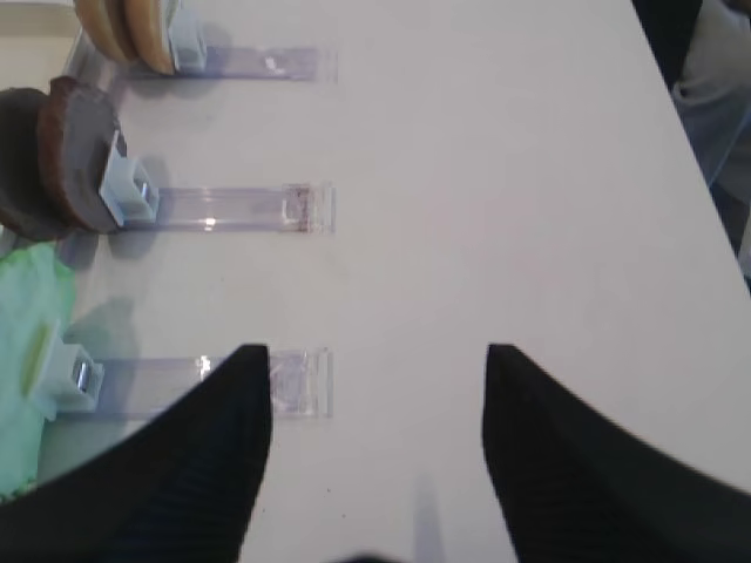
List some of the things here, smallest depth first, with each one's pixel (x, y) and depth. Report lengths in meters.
1. green cloth: [36, 291]; 0.281 m
2. white plastic clip: [67, 379]; 0.284 m
3. brown round disc: [26, 209]; 0.319 m
4. brown round disc: [78, 123]; 0.320 m
5. clear plastic tube: [302, 386]; 0.327 m
6. white plastic clip: [127, 190]; 0.355 m
7. brown round disc: [105, 22]; 0.389 m
8. brown round disc: [148, 24]; 0.395 m
9. clear plastic tube: [300, 208]; 0.395 m
10. white plastic clip: [188, 46]; 0.438 m
11. clear plastic tube: [223, 62]; 0.469 m
12. white tray: [36, 40]; 0.471 m

